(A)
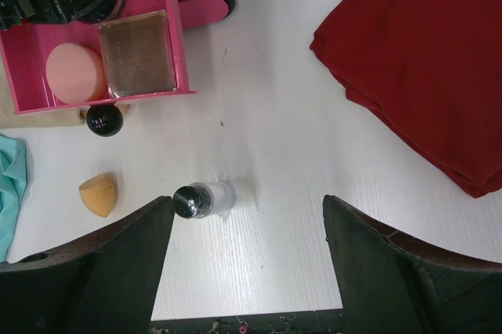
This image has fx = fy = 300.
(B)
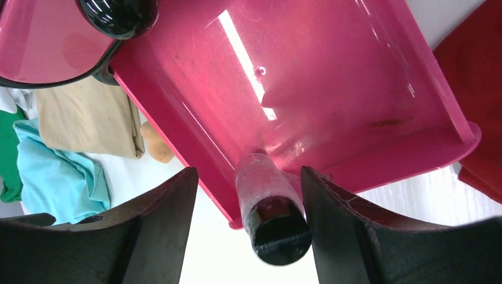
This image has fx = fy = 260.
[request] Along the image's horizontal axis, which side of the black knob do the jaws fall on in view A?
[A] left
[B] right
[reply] B
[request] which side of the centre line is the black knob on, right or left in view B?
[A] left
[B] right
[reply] A
